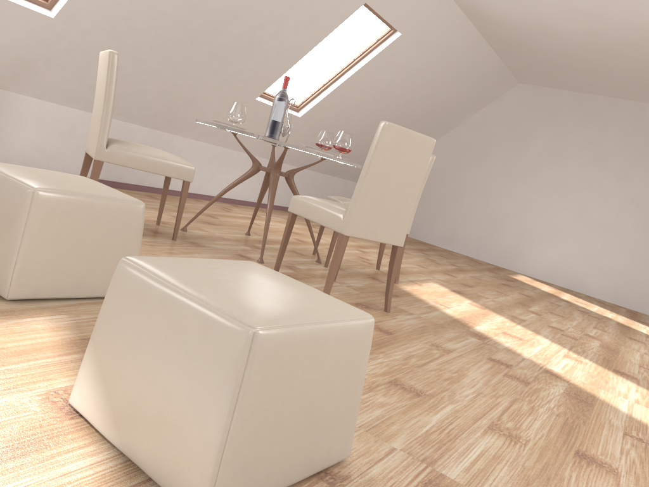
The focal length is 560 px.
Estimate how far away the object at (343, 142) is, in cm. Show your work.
Opposite edges: (340, 130), (340, 158)
Actual size ~ 19.0 cm
Size in pixels = 158 - 130 = 28 px
Distance from the camera = focal length * actual size / size in pixels = 560 * 19.0 / 28 = 380.0 cm
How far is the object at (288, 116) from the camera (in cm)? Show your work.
Opposite edges: (293, 98), (285, 141)
Actual size ~ 30.9 cm
Size in pixels = sqrt((293 - 285)**2 + (141 - 98)**2) = 44 px
Distance from the camera = focal length * actual size / size in pixels = 560 * 30.9 / 44 = 393.3 cm
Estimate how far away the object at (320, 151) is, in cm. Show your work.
Opposite edges: (300, 145), (338, 154)
Actual size ~ 25.0 cm
Size in pixels = sqrt((338 - 300)**2 + (154 - 145)**2) = 39 px
Distance from the camera = focal length * actual size / size in pixels = 560 * 25.0 / 39 = 359.0 cm
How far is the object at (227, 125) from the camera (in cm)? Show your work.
Opposite edges: (212, 124), (247, 129)
Actual size ~ 23.2 cm
Size in pixels = sqrt((247 - 212)**2 + (129 - 124)**2) = 35 px
Distance from the camera = focal length * actual size / size in pixels = 560 * 23.2 / 35 = 371.2 cm
